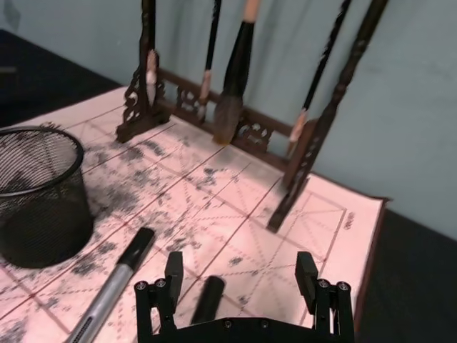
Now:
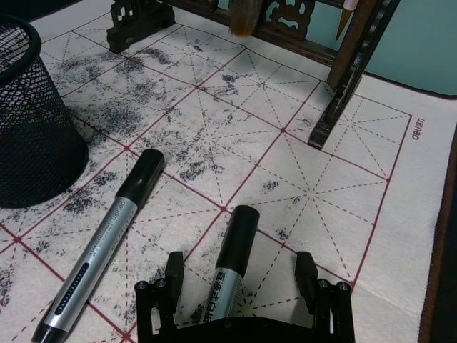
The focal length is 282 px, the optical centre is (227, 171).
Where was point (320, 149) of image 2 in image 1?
[276, 233]
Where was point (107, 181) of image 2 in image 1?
[108, 250]
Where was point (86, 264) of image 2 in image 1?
[90, 317]
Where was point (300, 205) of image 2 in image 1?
[257, 277]
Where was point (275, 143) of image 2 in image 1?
[241, 226]
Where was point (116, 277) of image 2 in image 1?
[111, 330]
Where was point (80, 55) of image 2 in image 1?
[92, 142]
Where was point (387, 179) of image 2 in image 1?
[324, 260]
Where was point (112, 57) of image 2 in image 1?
[118, 146]
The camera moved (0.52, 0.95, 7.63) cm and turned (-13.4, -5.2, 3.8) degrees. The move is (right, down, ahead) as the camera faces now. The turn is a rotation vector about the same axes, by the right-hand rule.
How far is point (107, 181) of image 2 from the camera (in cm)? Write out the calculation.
Same point in image 1: (108, 250)
Lens distortion: small
With the camera's turn undone = (108, 250) rotated by (13.4, 5.2, -3.8) degrees = (144, 187)
Disparity in x = 144 - 107 = 37 px
Pixels from centre = 144 - 227 = -83 px
Depth = (focal length · move right - pixels from centre · move ahead) / disparity = (282 · 0.52 - (-83) · 7.63) / 37 = (146.64 - (-633.29)) / 37 = 779.93 / 37 = 21.1 cm
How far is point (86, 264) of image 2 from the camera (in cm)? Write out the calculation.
Same point in image 1: (90, 317)
Lens distortion: small
With the camera's turn undone = (90, 317) rotated by (13.4, 5.2, -3.8) degrees = (137, 244)
Disparity in x = 137 - 86 = 51 px
Pixels from centre = 137 - 227 = -90 px
Depth = (focal length · move right - pixels from centre · move ahead) / disparity = (282 · 0.52 - (-90) · 7.63) / 51 = (146.64 - (-686.7)) / 51 = 833.34 / 51 = 16.3 cm
